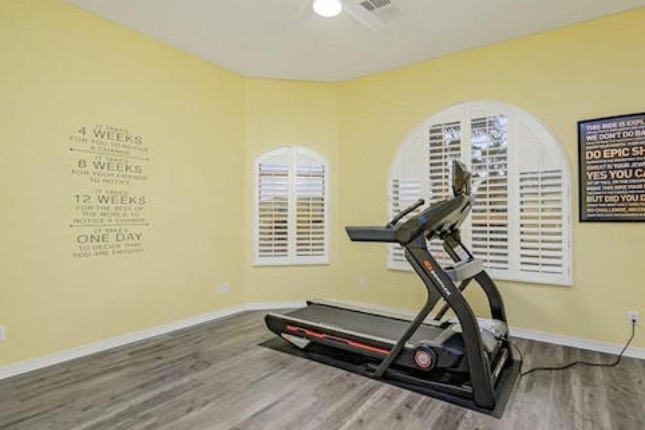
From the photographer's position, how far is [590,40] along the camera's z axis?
115 inches

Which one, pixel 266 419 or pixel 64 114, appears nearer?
pixel 266 419

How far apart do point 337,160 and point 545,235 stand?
8.57ft

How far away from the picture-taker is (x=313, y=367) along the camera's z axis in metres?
2.73

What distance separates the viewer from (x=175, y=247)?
3.79 metres

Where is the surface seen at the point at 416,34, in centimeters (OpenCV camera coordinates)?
(94, -176, 332)

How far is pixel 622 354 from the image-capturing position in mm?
2666

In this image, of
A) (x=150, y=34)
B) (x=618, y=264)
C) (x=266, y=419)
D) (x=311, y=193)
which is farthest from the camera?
(x=311, y=193)

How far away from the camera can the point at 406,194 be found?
13.1 feet

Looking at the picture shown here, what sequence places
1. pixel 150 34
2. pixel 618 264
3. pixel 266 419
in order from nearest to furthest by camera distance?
1. pixel 266 419
2. pixel 618 264
3. pixel 150 34

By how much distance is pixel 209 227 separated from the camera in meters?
4.11

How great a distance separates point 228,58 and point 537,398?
169 inches

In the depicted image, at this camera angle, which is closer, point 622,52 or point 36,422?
point 36,422

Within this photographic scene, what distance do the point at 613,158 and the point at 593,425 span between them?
216 cm

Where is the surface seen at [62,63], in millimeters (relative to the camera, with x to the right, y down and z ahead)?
(-2148, -1252, 3041)

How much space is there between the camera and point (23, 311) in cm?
279

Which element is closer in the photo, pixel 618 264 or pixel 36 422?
pixel 36 422

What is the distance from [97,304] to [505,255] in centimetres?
387

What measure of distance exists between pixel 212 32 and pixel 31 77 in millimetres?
1508

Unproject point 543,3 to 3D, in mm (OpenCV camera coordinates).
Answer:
(1850, -1754, 2746)

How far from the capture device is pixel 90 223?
3.17 metres

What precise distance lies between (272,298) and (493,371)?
2.84 metres

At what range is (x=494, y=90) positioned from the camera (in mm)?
3396
